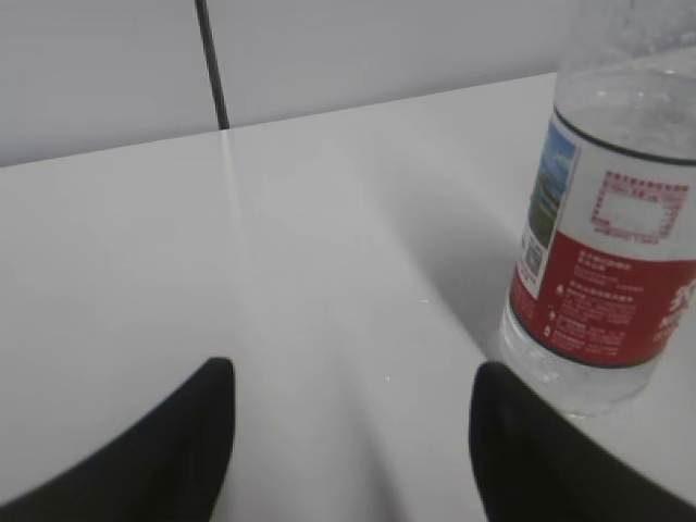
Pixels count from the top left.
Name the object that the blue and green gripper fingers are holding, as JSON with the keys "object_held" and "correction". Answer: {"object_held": null, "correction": "The gripper fingers are black, not blue and green, and there is nothing between them."}
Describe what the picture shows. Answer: A clear plastic bottle with a red and white label stands on a white surface at the right, with two black gripper fingers at the bottom edge and a pale wall or panel behind.
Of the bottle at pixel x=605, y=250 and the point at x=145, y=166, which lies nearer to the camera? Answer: bottle at pixel x=605, y=250
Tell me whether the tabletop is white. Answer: Yes, it's white.
